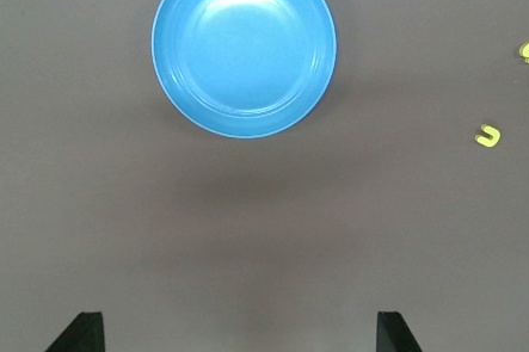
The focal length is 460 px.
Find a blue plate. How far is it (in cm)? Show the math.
Location: (245, 43)
Endpoints: (151, 45), (337, 45)
Apparent span = 337 − 151 = 186 px
Physical span ≈ 19.8 cm
Distance = focal length × physical span / apparent span = 460 × 19.8 / 186 = 49.0 cm
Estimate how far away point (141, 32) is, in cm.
51.0
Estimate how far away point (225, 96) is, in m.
0.527
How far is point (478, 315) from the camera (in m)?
0.640
